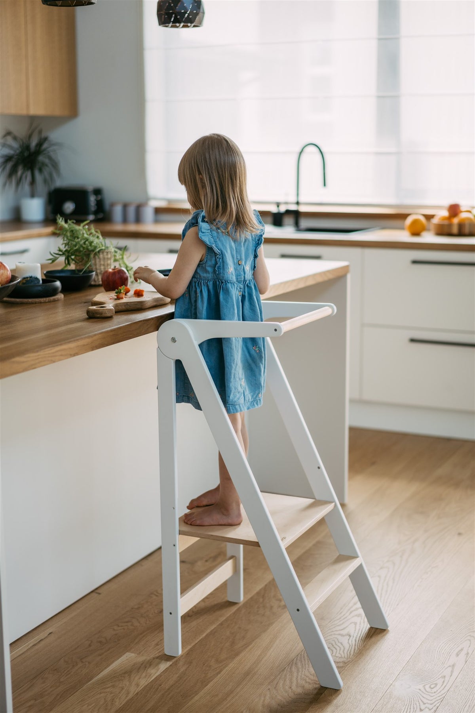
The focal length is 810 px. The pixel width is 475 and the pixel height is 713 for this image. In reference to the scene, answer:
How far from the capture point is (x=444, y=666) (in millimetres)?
1931

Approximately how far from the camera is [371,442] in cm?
369

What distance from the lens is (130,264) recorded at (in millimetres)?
2463

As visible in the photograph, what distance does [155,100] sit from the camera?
467 centimetres

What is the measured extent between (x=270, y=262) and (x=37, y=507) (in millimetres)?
1181

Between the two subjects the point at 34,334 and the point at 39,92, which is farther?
the point at 39,92

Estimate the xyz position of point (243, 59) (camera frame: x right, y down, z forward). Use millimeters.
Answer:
(34, -1627, 4441)

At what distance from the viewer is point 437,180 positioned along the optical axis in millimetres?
4121

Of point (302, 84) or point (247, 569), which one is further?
point (302, 84)

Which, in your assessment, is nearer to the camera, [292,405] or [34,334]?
[34,334]

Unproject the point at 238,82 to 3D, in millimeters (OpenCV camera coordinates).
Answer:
(3, -1517, 4488)

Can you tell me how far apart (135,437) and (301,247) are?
1735mm

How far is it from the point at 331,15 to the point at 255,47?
446 millimetres

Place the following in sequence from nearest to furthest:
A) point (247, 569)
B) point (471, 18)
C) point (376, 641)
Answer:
point (376, 641) → point (247, 569) → point (471, 18)

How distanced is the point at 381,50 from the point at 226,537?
10.1 feet

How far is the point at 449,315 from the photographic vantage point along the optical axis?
3602 mm

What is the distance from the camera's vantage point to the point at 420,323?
367 centimetres

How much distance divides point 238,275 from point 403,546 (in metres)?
1.18

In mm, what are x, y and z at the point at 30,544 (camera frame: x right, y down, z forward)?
(-525, 477, 2059)

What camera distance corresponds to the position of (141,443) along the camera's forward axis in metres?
2.45

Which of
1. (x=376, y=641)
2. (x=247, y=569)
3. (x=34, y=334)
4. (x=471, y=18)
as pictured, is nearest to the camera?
(x=34, y=334)

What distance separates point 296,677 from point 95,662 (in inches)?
19.1

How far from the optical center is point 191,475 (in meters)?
2.70
